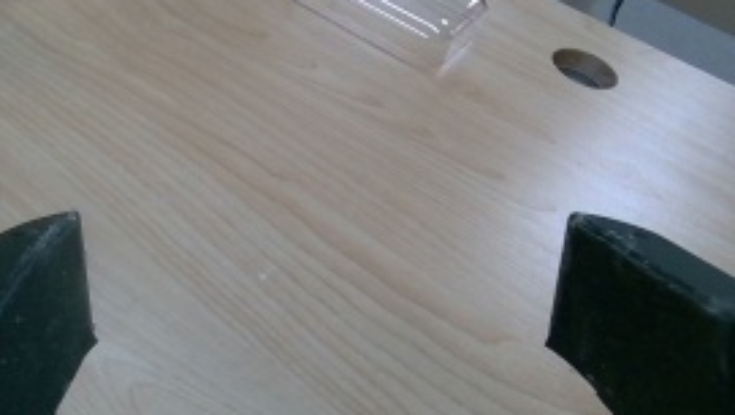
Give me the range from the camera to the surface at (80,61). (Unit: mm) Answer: 325 millimeters.
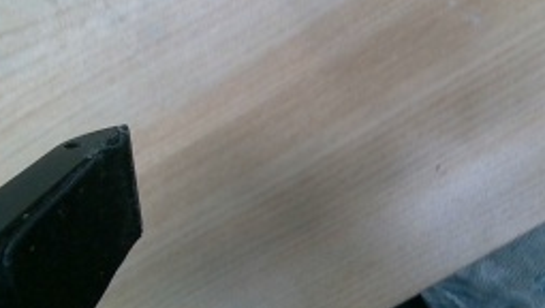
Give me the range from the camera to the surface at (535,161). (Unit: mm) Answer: 119 millimeters.
